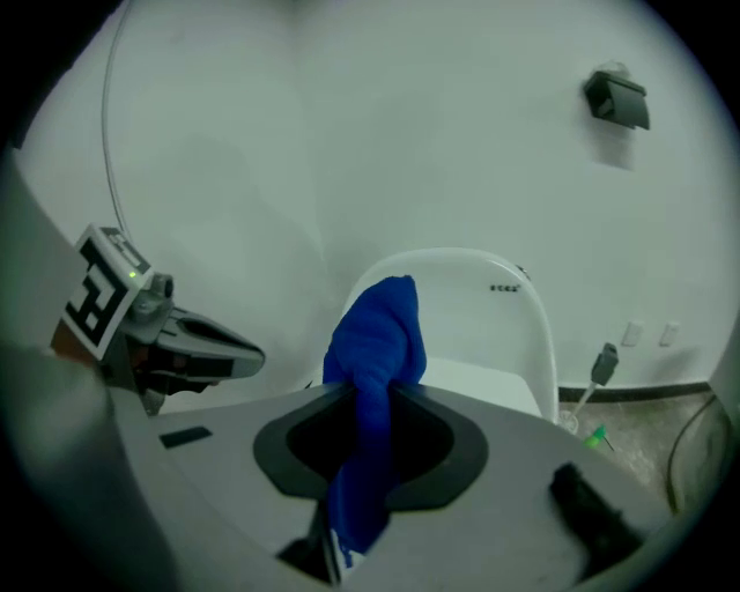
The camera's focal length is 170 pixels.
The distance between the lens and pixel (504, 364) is 0.240 m.
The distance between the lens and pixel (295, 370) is 0.704 m.
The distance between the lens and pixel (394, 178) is 0.511 m.
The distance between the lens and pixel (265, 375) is 0.588 m.
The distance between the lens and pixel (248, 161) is 0.454 m.
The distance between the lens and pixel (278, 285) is 0.625 m.
